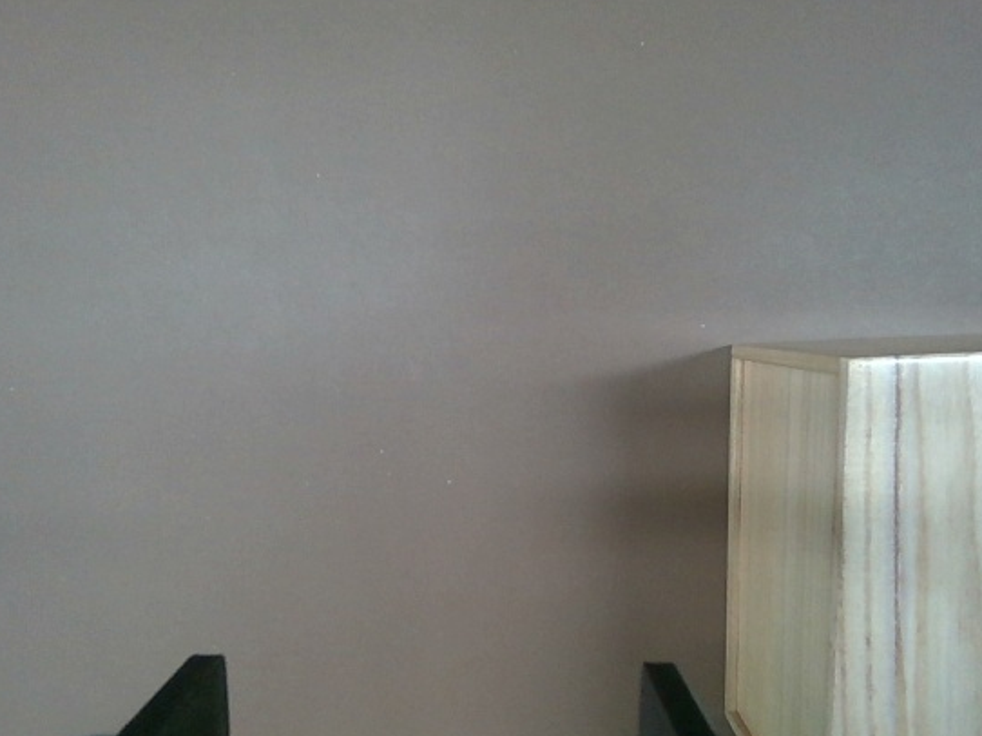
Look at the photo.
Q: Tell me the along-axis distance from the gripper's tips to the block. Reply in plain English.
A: It's 0.247m.
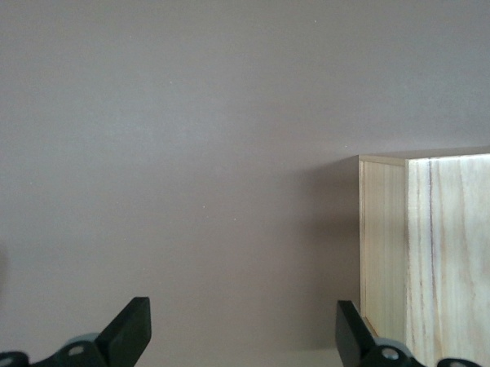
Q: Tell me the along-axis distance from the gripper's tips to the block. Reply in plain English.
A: It's 0.254m.
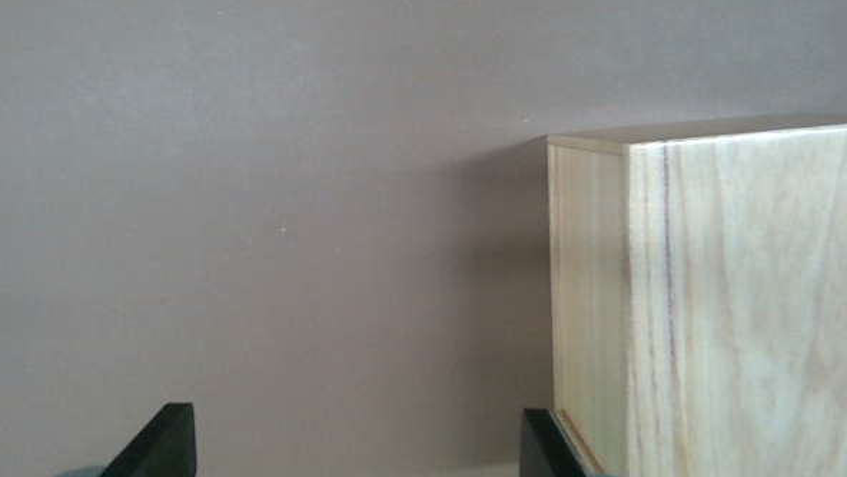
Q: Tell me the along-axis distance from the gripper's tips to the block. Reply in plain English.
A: It's 0.275m.
